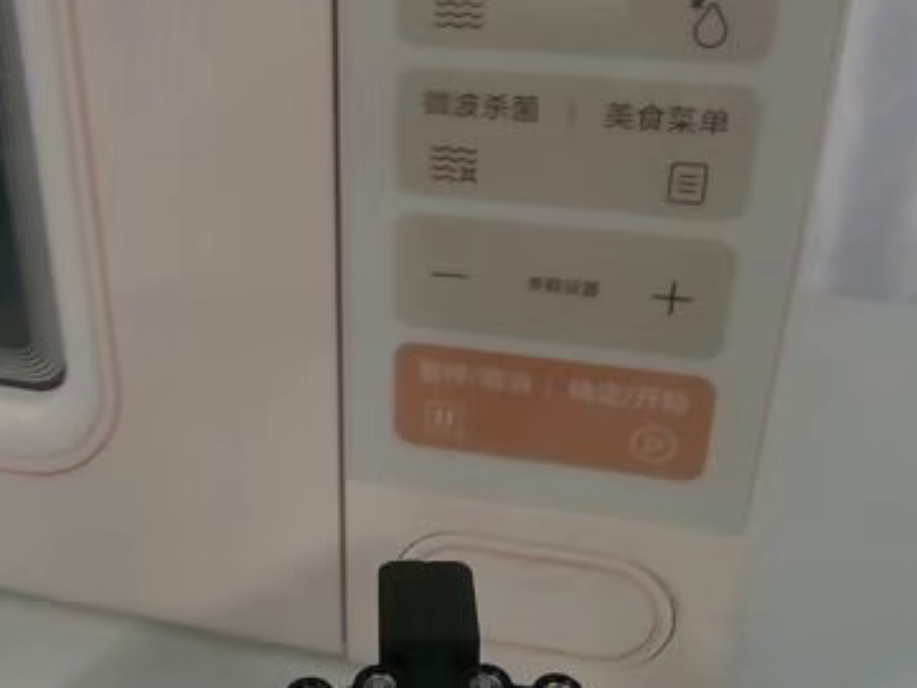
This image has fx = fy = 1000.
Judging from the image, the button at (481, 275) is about 57 millimetres long.
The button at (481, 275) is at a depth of 179 millimetres.
